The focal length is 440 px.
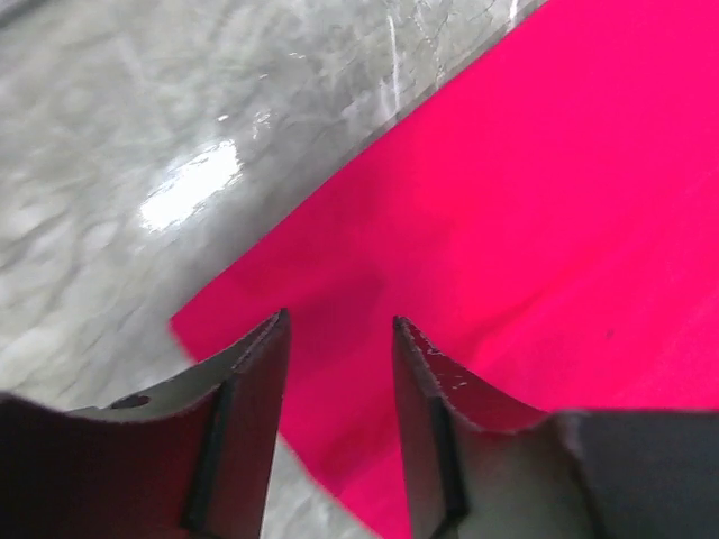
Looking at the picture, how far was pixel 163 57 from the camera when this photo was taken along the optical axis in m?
0.150

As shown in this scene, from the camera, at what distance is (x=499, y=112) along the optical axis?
0.563 feet

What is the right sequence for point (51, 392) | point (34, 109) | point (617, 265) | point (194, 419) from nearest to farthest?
point (194, 419)
point (34, 109)
point (51, 392)
point (617, 265)

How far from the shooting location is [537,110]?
0.570 ft

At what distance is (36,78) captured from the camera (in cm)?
14.5

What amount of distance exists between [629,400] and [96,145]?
0.263m

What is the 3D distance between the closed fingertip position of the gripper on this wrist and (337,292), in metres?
0.032

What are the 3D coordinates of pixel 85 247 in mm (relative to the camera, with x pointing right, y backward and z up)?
(-100, -160, 9)

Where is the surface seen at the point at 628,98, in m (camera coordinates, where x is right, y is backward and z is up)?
(0.111, -0.179, 0.072)

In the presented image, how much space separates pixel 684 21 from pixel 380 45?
12.4cm

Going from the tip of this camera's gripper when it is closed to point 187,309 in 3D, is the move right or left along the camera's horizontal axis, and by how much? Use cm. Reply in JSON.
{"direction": "left", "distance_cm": 6.1}

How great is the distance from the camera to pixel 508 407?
75 mm

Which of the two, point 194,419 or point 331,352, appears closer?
point 194,419

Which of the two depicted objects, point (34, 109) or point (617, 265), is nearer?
point (34, 109)

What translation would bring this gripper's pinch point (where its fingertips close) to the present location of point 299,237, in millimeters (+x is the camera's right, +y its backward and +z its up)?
(-17, -21, 31)

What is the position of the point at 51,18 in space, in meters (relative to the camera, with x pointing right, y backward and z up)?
(-0.100, -0.142, 0.083)

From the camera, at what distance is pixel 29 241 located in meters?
0.157

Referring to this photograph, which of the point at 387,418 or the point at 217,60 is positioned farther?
the point at 387,418

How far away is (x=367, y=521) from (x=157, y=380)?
0.399ft

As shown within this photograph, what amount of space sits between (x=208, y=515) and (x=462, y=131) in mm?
152

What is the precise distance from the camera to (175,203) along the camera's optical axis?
16.2cm

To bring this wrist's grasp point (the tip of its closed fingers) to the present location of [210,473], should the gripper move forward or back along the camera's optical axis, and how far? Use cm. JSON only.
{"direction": "back", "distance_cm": 7.8}

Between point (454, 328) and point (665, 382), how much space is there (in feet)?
0.399

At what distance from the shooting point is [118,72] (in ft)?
0.487

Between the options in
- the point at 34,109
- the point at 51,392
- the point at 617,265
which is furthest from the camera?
the point at 617,265

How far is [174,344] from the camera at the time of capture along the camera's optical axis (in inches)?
6.91

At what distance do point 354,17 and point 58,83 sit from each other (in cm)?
10.4
